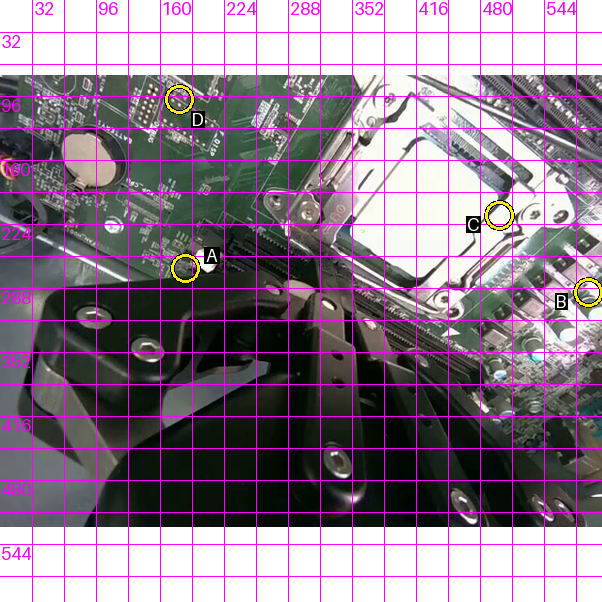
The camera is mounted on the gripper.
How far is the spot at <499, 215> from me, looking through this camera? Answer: approximately 13.6 cm
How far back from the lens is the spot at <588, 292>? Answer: approximately 15.9 cm
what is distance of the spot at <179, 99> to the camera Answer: approximately 12.7 cm
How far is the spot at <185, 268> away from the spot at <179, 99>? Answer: approximately 6.8 cm
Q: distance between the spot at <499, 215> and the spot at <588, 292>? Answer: approximately 6.3 cm
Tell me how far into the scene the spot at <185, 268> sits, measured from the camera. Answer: approximately 16.6 cm
